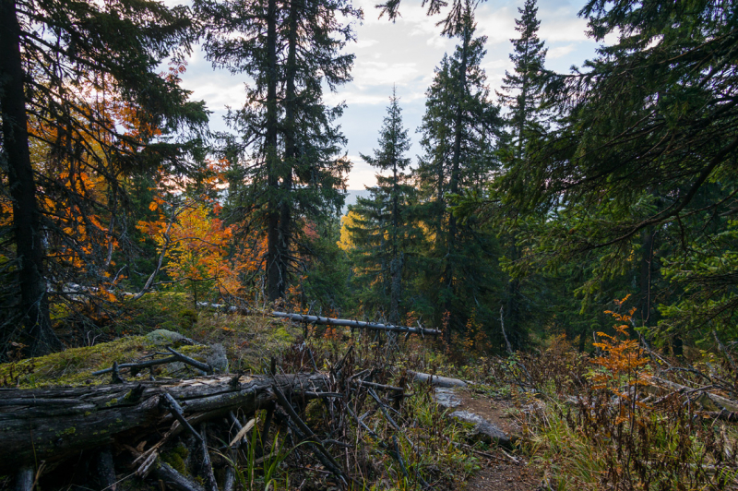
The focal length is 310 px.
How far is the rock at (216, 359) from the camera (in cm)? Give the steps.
Edges: (217, 343), (217, 370)
True size: about 34.2 cm
Size in the image = 370 - 343 = 27 px
Depth = focal length * true size / size in the image = 310 * 34.2 / 27 = 392.7 cm
